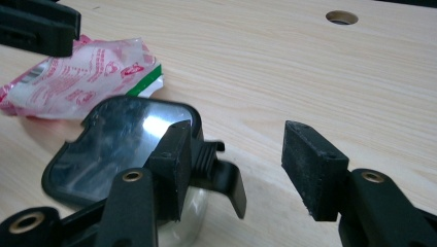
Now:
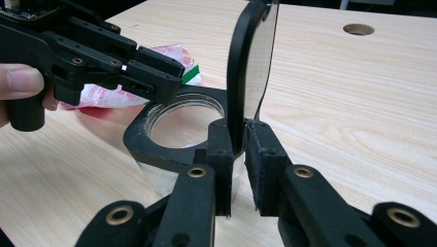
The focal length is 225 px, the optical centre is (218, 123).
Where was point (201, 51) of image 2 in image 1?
[170, 42]
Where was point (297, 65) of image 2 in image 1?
[275, 59]
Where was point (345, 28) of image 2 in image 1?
[328, 15]
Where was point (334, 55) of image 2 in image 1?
[315, 47]
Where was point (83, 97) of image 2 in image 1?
[25, 102]
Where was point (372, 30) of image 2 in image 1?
[356, 19]
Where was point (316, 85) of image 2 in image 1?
[296, 85]
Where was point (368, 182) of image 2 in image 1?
hidden
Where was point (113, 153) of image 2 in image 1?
hidden
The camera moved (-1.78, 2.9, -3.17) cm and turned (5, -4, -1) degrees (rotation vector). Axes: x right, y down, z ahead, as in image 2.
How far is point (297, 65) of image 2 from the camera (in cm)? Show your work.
In image 1: (275, 59)
Lens distortion: small
Without the rotation = (275, 59) rotated by (-5, 4, 1) degrees = (292, 80)
Shift in y = 80 - 65 = 15 px
Pixels from centre = 80 - 123 = -43 px
Depth = (focal length * move down - pixels from centre * move ahead) / shift = (225 * 2.9 - (-43) * (-3.17)) / 15 = (652.5 - 136.31) / 15 = 516.19 / 15 = 34.4 cm
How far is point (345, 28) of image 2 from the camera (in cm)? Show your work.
In image 1: (328, 15)
Lens distortion: small
Without the rotation = (328, 15) rotated by (-5, 4, 1) degrees = (345, 37)
Shift in y = 37 - 28 = 9 px, too small to triangulate
Depth: about 41.2 cm
